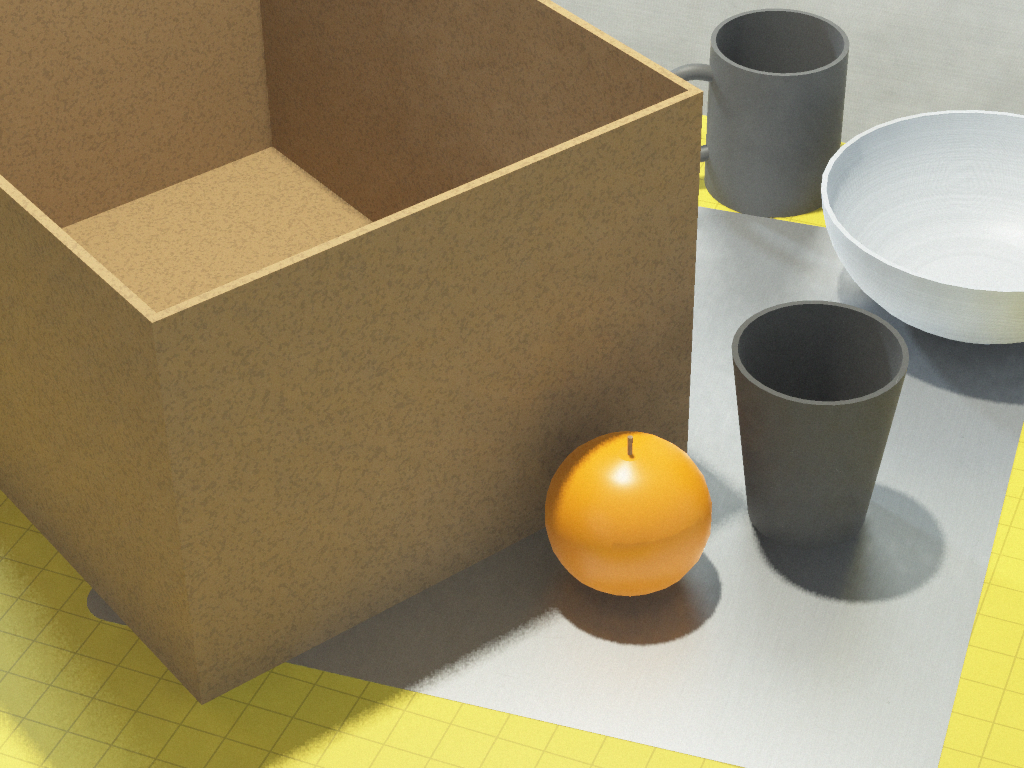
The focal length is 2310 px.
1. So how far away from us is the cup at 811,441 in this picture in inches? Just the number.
43.6
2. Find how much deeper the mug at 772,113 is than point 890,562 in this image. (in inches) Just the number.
8.1
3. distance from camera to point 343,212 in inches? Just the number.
55.4
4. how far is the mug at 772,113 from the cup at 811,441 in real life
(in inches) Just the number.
12.3
